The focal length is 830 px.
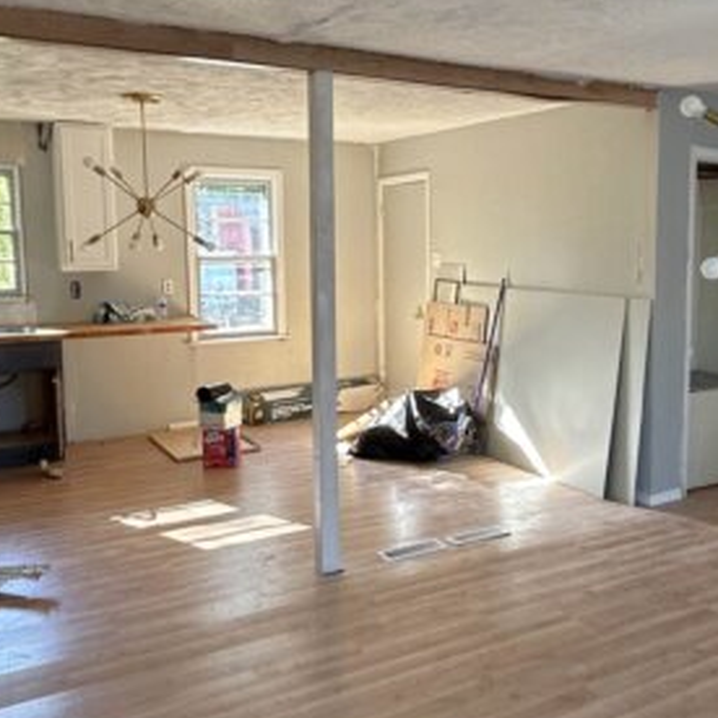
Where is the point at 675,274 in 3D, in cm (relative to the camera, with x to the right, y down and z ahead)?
(187, -50, 471)

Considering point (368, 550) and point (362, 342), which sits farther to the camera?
point (362, 342)

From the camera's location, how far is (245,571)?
410 centimetres

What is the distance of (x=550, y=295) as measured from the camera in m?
5.48

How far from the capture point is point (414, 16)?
3.17m

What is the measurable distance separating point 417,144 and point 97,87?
286 cm

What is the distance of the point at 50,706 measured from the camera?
3.01 meters

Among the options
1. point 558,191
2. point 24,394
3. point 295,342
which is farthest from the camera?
point 295,342

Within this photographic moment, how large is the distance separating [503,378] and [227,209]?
9.63 ft

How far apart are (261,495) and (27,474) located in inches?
68.5

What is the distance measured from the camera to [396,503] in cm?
505

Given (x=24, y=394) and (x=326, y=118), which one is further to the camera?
(x=24, y=394)

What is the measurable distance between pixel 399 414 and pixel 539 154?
212cm

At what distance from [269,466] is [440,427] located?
4.09ft

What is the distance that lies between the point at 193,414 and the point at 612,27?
15.7 ft

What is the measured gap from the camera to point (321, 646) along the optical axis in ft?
10.9

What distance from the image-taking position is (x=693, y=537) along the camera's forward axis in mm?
4292

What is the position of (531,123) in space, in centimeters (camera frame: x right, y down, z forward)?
(120, -162, 554)

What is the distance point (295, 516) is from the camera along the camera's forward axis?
488 cm

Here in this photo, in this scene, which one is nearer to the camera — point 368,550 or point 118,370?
point 368,550

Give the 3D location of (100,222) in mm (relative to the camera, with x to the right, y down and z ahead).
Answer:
(-1938, -1056, 6571)

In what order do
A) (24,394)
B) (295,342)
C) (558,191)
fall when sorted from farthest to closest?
1. (295,342)
2. (24,394)
3. (558,191)

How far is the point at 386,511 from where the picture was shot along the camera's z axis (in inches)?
193
